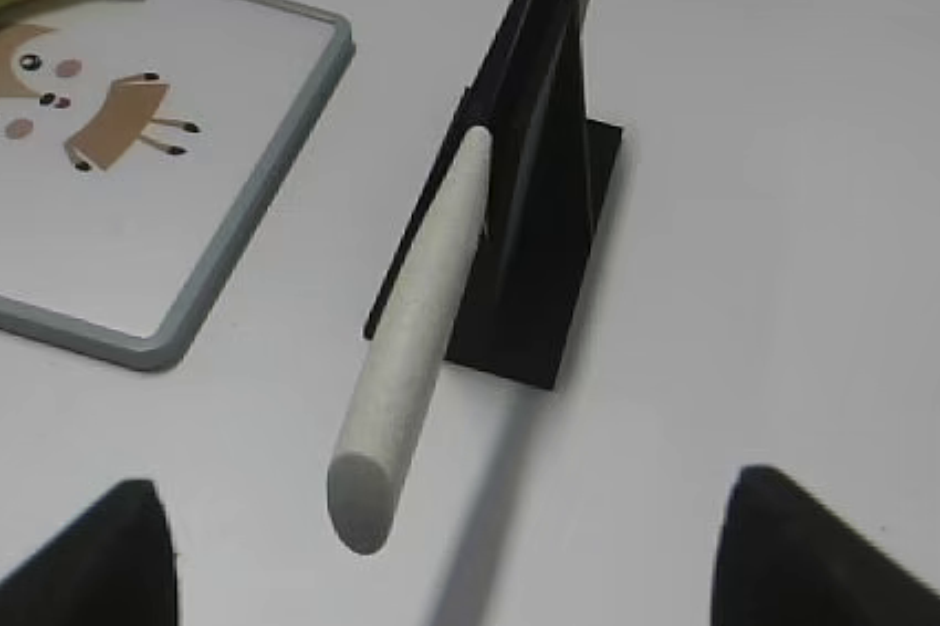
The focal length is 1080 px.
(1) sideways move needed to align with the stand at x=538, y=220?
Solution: right by 4.1 centimetres
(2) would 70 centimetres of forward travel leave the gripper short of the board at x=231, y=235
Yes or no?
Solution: no
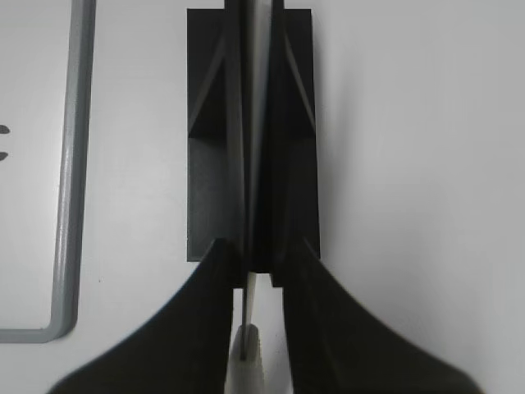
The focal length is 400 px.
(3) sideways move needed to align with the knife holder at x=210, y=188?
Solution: left by 2.6 centimetres
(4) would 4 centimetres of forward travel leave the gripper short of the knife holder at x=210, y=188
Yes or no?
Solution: yes
